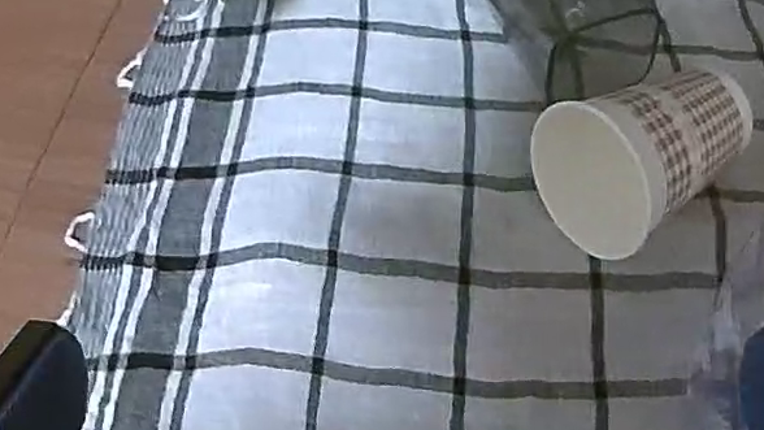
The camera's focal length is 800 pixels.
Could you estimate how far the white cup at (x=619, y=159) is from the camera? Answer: It's about 0.318 metres away.
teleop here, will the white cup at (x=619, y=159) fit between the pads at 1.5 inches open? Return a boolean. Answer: false
